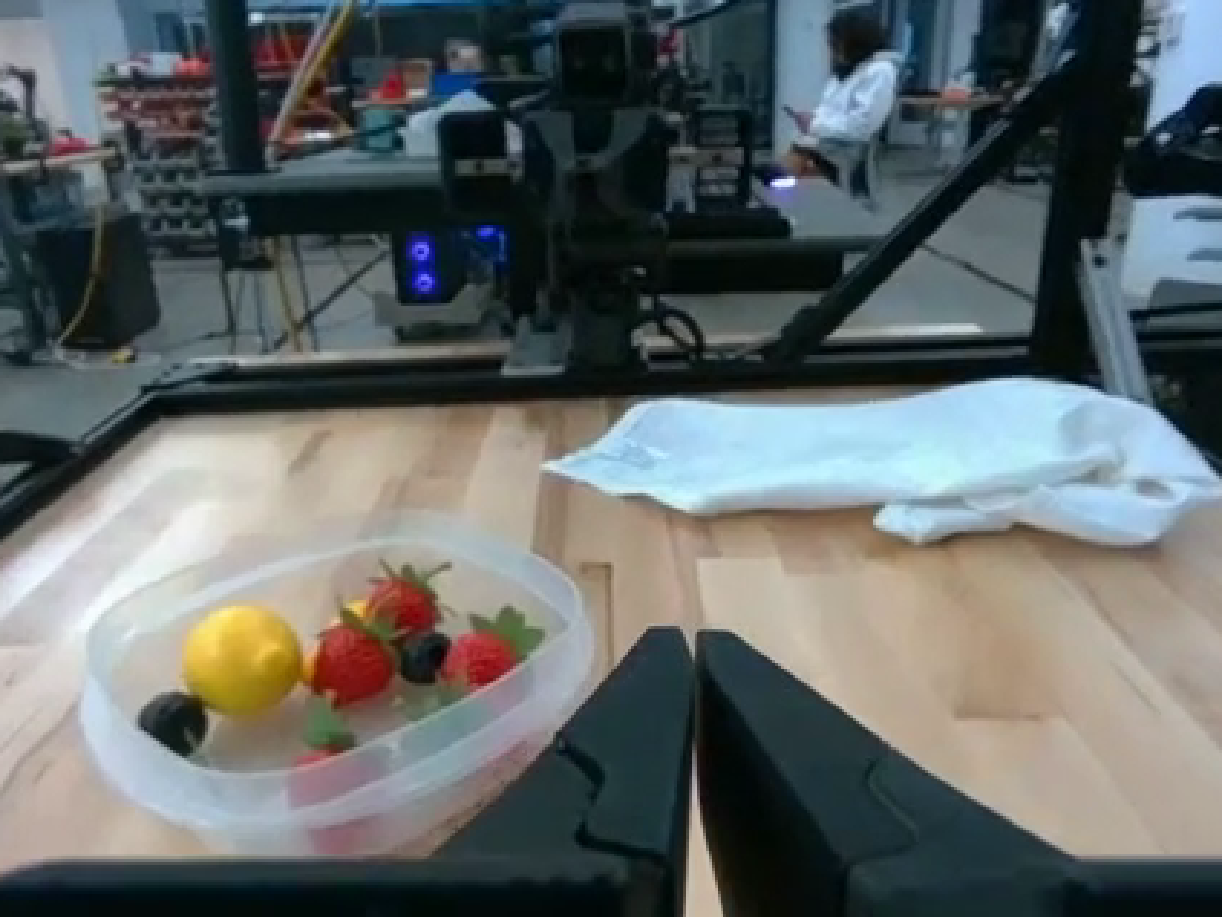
Question: Is the yellow lemon near column 240, row 658 too wide to be grasped by fingers that can open only to 4 in? Return a boolean.
Answer: False

Question: The location of the yellow lemon near column 240, row 658: how do I move the dark ball near column 171, row 716 there, using the camera's left/right, up/down and forward/back? In inches, please. Positive means right and down and forward.
Answer: [1.0, -0.8, 0.2]

